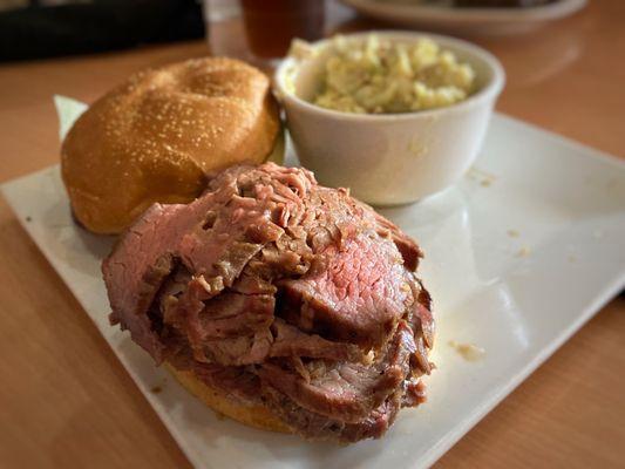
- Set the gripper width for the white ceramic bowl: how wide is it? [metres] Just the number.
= 0.095
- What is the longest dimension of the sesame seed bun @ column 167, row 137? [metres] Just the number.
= 0.104
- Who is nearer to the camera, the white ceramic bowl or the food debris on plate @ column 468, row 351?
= food debris on plate
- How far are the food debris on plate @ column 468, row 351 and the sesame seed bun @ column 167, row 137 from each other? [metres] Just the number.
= 0.165
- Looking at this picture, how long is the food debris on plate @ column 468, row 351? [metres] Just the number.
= 0.016
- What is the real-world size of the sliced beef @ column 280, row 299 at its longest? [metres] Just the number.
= 0.122
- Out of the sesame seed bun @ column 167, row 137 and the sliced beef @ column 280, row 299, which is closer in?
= sliced beef
